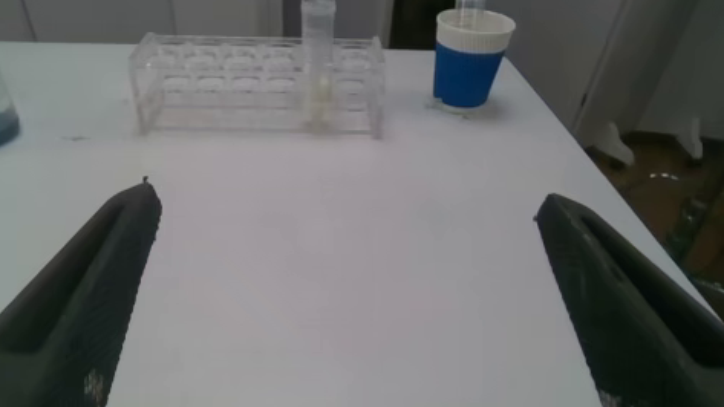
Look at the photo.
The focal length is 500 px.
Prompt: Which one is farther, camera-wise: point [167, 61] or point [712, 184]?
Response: Point [712, 184].

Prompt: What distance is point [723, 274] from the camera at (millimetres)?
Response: 1435 mm.

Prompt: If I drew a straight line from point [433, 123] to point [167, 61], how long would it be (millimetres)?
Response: 280 mm.

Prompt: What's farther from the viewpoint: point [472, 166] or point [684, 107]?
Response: Point [684, 107].

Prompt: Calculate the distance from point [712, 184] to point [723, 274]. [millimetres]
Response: 470 mm.

